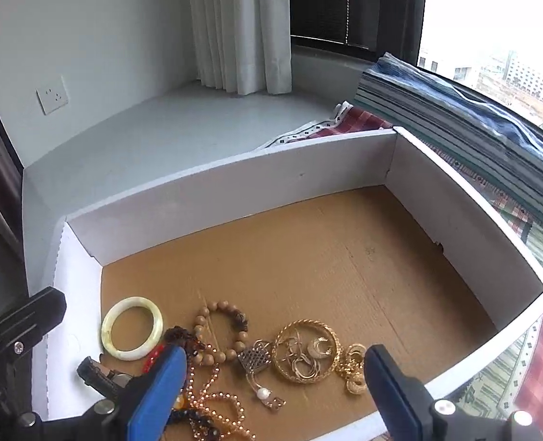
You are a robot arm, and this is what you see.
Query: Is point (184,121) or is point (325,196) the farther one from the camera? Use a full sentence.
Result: Of point (184,121) and point (325,196), the more distant from the viewpoint is point (184,121).
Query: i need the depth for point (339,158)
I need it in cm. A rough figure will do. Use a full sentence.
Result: The estimated depth of point (339,158) from the camera is 39 centimeters.
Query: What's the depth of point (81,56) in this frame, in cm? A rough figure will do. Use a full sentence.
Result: Relative to the camera, point (81,56) sits at a depth of 62 centimeters.
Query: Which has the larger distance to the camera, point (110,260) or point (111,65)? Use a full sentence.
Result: Out of point (110,260) and point (111,65), the one further from the camera is point (111,65).
